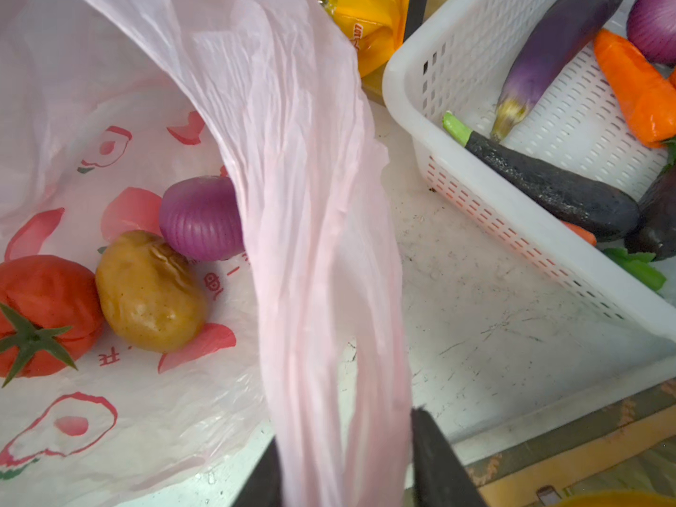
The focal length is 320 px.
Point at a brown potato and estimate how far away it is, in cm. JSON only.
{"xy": [148, 292], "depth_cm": 21.8}
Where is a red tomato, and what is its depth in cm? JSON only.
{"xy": [28, 312], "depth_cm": 20.0}
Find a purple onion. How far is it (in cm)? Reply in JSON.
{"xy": [200, 225], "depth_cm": 22.4}
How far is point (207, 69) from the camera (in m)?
0.104
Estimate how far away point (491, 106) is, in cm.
30.9
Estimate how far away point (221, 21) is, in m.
0.111
